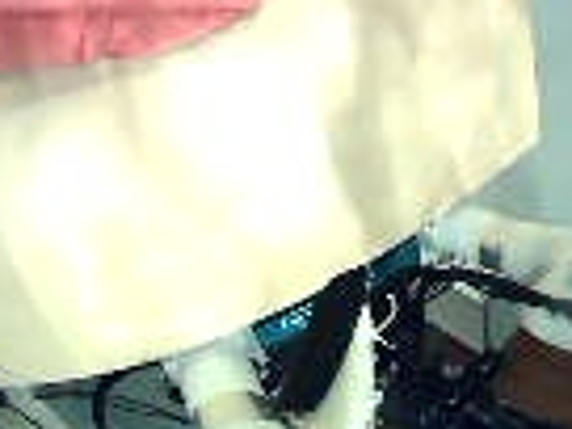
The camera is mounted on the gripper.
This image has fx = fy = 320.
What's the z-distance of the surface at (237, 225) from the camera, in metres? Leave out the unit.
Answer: 0.376
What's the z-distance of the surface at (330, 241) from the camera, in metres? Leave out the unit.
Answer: 0.439
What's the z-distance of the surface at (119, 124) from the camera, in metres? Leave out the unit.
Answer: 0.288
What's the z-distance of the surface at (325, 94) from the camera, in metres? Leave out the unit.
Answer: 0.357
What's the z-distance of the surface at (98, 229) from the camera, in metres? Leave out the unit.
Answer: 0.319
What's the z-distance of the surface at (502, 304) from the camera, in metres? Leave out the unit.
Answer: 1.179
